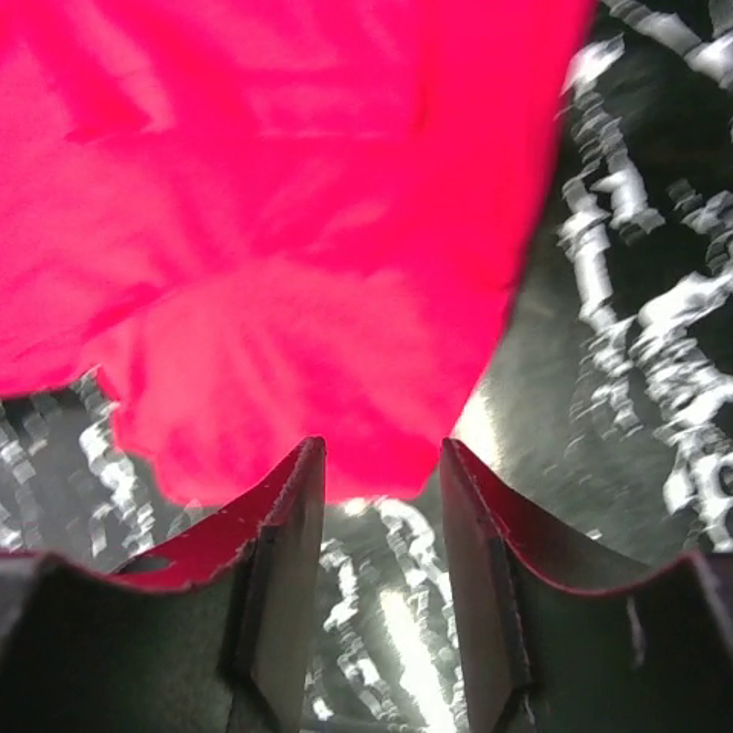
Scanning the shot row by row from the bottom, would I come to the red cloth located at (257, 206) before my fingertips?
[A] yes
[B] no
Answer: [B]
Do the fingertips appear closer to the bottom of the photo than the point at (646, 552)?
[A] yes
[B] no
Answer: [B]
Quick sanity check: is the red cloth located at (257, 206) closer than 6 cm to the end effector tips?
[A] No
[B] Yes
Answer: [A]
